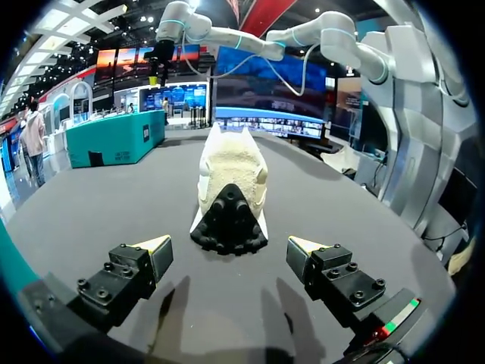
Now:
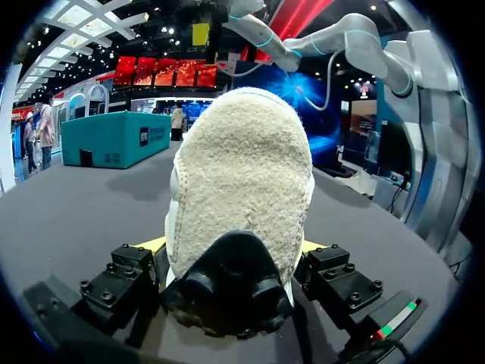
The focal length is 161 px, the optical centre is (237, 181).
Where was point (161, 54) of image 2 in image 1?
[141, 43]
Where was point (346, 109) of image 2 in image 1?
[332, 86]
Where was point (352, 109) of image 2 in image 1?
[338, 86]
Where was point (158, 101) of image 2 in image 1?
[141, 90]
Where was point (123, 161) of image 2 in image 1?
[132, 157]
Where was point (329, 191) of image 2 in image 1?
[305, 168]
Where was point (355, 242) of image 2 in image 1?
[320, 204]
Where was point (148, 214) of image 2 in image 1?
[172, 195]
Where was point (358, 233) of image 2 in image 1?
[324, 199]
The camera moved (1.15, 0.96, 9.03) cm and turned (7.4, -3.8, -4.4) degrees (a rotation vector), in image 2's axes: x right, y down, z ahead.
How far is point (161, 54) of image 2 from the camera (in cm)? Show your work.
Same point in image 1: (141, 43)
Lens distortion: too large to triangulate
Depth ~ 424.0 cm
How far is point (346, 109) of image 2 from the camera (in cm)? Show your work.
Same point in image 1: (332, 86)
Lens distortion: too large to triangulate
Depth ~ 423.3 cm
